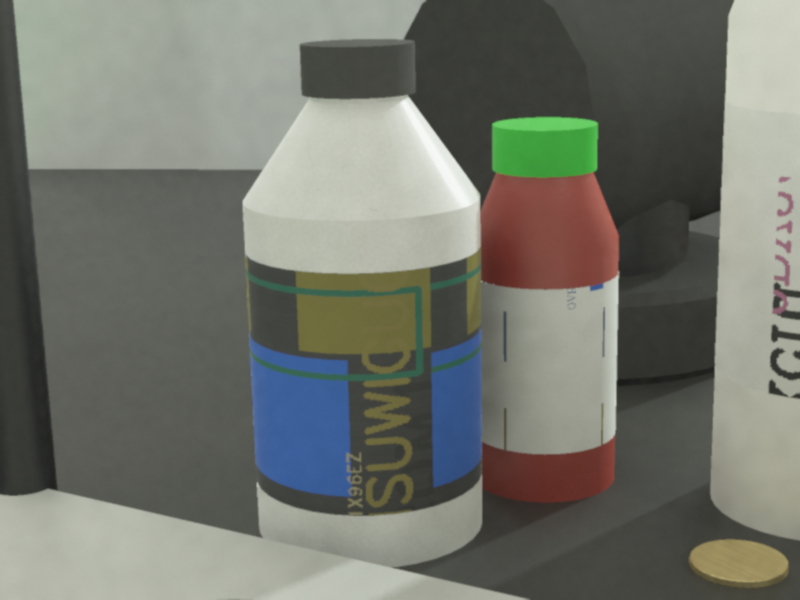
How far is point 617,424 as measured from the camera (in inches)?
18.09

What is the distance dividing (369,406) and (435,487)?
0.030 meters

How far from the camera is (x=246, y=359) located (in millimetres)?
542

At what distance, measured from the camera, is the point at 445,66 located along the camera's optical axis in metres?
0.513

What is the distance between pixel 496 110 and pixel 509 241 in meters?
0.127

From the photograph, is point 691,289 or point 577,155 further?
point 691,289

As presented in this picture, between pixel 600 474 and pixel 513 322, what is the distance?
5.5 centimetres

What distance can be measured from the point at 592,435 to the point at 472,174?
0.149 meters

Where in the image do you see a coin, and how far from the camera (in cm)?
[739,563], 35.0 cm

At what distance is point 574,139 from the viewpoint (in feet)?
1.240

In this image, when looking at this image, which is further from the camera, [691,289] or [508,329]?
[691,289]

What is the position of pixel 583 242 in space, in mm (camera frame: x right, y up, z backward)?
(51, 16, -380)

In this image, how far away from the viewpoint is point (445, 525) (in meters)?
0.361

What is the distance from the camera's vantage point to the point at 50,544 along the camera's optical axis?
0.348m

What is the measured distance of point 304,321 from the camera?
343mm

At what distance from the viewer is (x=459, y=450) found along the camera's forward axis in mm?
360

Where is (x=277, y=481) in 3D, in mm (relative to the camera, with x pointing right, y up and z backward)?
(-33, -48, -362)

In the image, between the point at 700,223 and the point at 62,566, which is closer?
the point at 62,566
